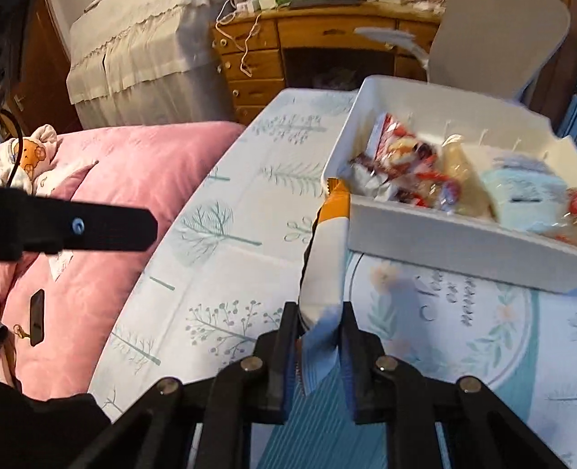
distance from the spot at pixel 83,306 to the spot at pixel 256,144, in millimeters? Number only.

493

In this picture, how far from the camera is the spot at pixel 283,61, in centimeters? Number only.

109.7

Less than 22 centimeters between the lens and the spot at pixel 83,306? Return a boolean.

False

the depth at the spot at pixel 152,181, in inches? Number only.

25.0

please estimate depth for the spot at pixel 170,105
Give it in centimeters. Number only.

139.8

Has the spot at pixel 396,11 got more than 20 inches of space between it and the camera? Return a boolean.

True

